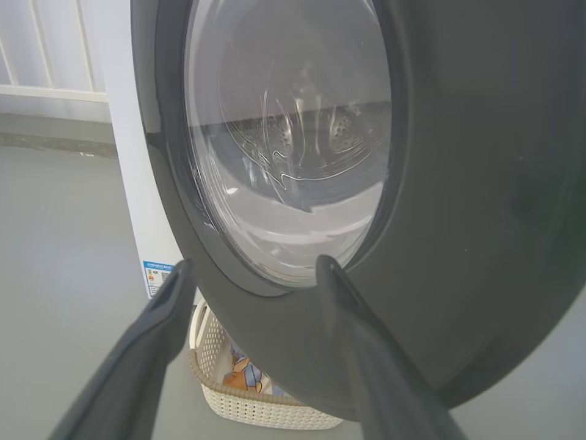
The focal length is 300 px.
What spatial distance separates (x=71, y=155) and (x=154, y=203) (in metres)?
1.038

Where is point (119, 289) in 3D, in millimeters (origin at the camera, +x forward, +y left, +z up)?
(652, 392, -161)

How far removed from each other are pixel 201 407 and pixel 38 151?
1329 mm

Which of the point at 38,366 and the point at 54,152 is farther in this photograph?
the point at 54,152

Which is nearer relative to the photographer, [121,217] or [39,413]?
[39,413]

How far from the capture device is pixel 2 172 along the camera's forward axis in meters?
1.009

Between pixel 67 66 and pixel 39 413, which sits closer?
pixel 39 413

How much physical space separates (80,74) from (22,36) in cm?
24.8

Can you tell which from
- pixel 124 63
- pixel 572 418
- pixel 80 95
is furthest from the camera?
pixel 80 95

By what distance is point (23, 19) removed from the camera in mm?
983

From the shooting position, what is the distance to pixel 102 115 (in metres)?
1.276

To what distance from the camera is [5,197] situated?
34.65 inches

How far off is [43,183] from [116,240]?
0.487 meters

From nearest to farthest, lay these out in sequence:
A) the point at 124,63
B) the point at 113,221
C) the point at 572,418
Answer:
1. the point at 124,63
2. the point at 572,418
3. the point at 113,221

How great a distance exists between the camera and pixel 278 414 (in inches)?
16.84

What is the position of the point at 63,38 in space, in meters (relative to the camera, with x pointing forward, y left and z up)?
(1.026, 0.867, 0.691)

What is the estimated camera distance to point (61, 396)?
17.86 inches

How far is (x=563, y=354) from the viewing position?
695mm

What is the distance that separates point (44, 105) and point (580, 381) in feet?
6.619

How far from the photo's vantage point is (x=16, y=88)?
112.0 cm

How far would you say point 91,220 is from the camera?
84.8 centimetres

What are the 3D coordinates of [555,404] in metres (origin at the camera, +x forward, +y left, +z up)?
(0.589, -0.490, -0.344)

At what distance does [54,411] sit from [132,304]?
226 mm
